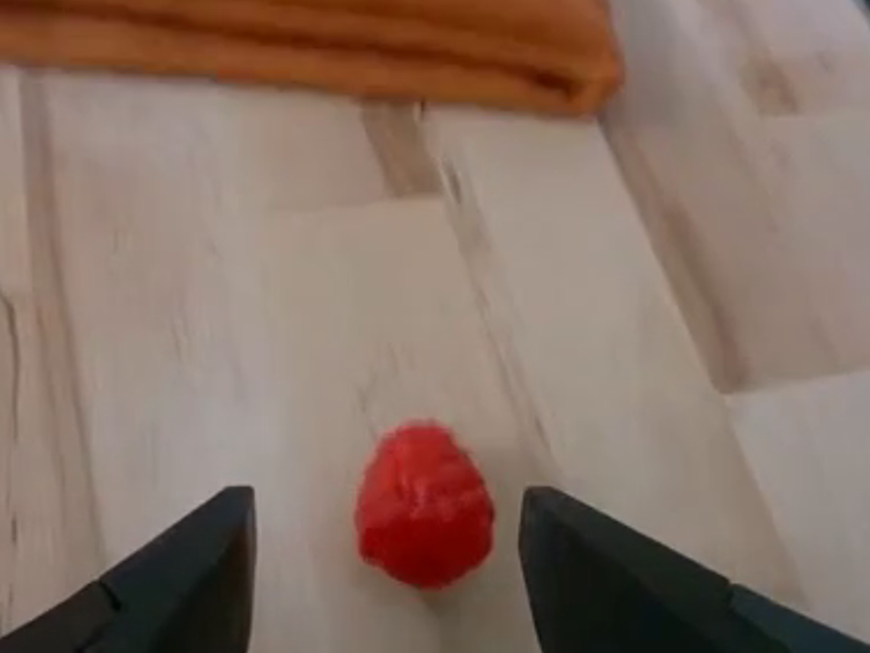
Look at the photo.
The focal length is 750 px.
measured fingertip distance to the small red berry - 0.4 in.
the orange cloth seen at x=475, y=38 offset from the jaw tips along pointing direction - 3.7 in.
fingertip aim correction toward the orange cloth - Right: 0.9 in, up: 2.9 in.
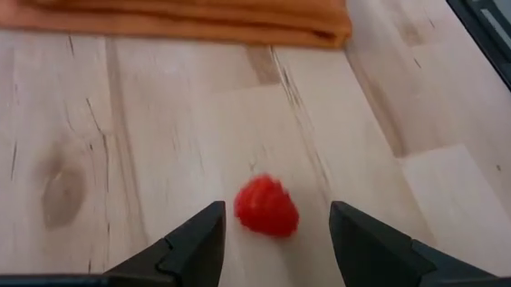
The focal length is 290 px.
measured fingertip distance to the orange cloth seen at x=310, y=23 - 4.7 in.
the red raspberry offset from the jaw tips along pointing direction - 0.4 in.
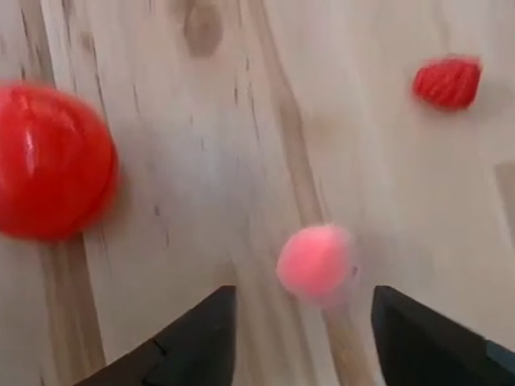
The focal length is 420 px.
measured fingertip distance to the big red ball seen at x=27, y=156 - 4.0 in.
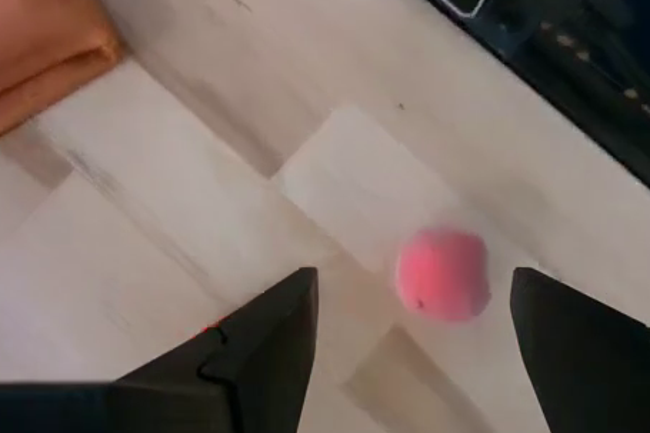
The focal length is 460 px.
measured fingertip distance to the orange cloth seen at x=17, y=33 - 6.6 in.
